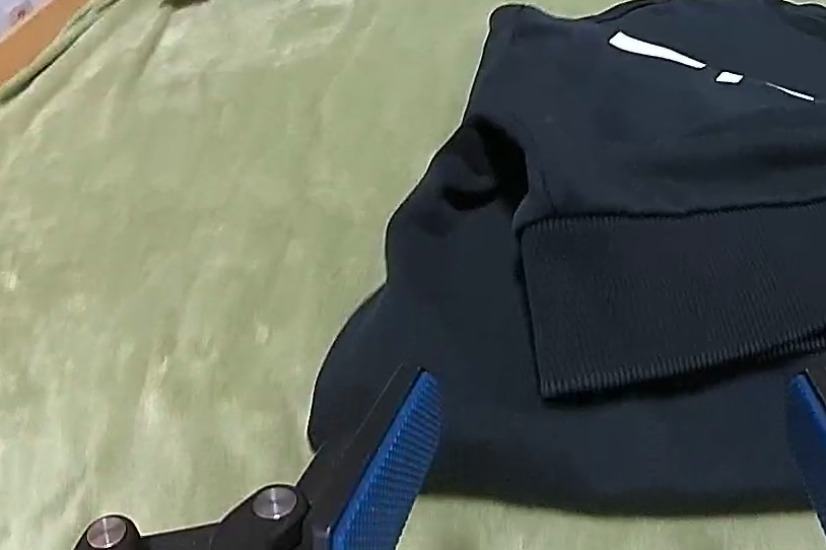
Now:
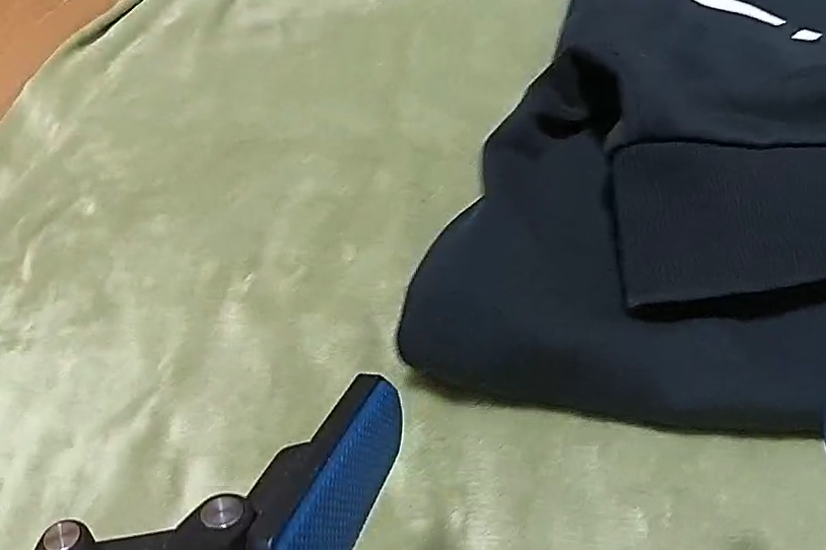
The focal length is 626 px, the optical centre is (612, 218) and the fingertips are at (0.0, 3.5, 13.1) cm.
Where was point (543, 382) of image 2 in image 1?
[462, 472]
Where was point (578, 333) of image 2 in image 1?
[494, 423]
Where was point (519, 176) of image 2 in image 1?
[426, 256]
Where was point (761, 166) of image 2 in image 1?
[679, 236]
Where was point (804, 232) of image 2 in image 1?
[726, 307]
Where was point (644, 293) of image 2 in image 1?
[558, 381]
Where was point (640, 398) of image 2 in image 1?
[563, 486]
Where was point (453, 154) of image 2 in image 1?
[364, 223]
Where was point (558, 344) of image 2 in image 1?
[473, 436]
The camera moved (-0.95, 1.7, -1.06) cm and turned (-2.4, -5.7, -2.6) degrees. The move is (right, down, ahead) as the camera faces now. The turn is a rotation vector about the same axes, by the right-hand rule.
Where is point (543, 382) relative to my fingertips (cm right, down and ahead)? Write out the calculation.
Match in image 1: (462, 472)
Lens distortion: too large to triangulate
Depth ~ 19.8 cm
Right of the camera ~ -2.3 cm
Down from the camera ~ 5.3 cm
Offset = (right, down, depth) - fingertips = (-2.3, 5.3, 19.8) - (0.0, 3.5, 13.1) = (-2.3, 1.8, 6.7) cm
Between the fingers? no
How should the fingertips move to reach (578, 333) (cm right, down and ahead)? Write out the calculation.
Match in image 1: (494, 423)
Lens distortion: too large to triangulate
Depth ~ 20.2 cm
Right of the camera = (x - centre x) * depth / focal length = (578 - 612) * 20.2 / 626 = -1.1 cm
Down from the camera = (y - centre y) * depth / focal length = (333 - 218) * 20.2 / 626 = 3.7 cm
Offset = (right, down, depth) - fingertips = (-1.1, 3.7, 20.2) - (0.0, 3.5, 13.1) = (-1.1, 0.2, 7.1) cm
Between the fingers? no
